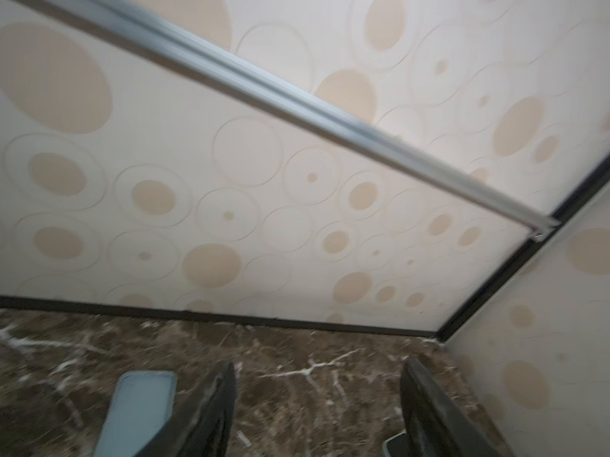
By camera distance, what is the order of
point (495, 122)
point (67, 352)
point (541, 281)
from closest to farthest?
point (67, 352), point (495, 122), point (541, 281)

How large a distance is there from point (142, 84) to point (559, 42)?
61.8 centimetres

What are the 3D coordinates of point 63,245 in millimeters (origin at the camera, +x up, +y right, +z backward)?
(-24, -370, -410)

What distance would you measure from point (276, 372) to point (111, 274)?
0.335 metres

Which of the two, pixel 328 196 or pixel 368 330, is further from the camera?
pixel 368 330

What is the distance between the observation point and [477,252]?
66.2 cm

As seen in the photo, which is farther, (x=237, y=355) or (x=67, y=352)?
(x=237, y=355)

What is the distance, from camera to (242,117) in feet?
1.201

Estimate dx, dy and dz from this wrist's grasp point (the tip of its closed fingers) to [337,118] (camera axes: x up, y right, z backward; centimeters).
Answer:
(19.7, 4.4, -26.8)

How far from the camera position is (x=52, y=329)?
0.403 metres

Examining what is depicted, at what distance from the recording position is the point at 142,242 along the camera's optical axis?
1.444 ft

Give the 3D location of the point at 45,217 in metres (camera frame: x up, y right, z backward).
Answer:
(0.015, -0.370, -0.384)

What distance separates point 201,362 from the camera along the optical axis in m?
0.451

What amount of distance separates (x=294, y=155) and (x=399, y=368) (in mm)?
542

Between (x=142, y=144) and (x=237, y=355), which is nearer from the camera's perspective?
(x=142, y=144)

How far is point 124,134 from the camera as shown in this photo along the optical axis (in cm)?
34.8

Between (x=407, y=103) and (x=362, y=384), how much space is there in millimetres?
523

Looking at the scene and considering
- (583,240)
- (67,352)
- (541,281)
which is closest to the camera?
(67,352)

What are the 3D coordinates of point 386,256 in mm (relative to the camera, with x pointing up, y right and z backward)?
(-61, 193, -599)

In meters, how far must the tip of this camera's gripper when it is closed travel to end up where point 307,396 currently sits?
0.455

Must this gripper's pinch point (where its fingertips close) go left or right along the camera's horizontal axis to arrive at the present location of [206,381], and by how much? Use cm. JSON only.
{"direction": "left", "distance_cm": 3.4}

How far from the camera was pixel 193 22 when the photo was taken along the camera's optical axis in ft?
0.976

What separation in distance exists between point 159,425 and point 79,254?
27.5cm

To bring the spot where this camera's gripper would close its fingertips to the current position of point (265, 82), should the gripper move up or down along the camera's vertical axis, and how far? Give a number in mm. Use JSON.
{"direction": "up", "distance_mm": 220}

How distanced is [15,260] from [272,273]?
0.396 m

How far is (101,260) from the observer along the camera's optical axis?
0.439 m

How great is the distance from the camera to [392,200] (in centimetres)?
50.9
